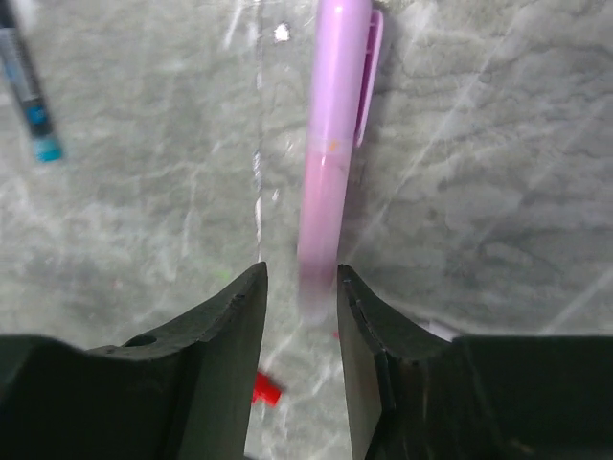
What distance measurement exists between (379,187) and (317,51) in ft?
0.174

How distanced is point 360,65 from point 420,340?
79 millimetres

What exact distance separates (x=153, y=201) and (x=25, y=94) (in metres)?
0.077

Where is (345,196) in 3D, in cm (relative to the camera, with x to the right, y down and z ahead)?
(1.1, -1.1, 13.4)

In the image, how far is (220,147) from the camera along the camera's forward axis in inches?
6.22

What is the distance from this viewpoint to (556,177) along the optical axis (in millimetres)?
120

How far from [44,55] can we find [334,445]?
0.249 m

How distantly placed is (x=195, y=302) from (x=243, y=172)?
0.280ft

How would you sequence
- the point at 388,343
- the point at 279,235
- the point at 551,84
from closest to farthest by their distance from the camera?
the point at 388,343, the point at 551,84, the point at 279,235

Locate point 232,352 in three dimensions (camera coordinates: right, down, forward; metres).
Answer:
(-0.020, 0.031, 0.094)

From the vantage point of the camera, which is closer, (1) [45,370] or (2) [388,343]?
(1) [45,370]

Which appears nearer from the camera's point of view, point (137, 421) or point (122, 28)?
point (137, 421)

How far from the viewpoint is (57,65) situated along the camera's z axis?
0.557 feet

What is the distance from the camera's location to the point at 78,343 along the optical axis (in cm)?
26.9

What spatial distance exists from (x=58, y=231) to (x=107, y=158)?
7.3 centimetres

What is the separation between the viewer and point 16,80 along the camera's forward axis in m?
0.174

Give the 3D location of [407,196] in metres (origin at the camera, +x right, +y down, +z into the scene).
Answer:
(0.035, -0.011, 0.139)

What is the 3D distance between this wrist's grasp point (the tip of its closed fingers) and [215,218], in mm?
53

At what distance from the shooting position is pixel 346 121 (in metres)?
0.117

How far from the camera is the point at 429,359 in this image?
0.135 feet

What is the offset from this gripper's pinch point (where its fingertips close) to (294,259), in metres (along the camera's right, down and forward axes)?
(-0.003, -0.004, 0.020)

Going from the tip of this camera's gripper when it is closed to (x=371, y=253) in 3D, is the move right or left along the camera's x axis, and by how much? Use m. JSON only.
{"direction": "right", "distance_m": 0.029}

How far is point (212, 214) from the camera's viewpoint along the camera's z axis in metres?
0.175

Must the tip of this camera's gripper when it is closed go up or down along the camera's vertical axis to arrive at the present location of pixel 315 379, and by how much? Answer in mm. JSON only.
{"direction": "down", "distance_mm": 62}

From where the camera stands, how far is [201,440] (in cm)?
7.5

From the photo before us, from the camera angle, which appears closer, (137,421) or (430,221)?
(137,421)

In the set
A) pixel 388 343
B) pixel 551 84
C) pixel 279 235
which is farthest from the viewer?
pixel 279 235
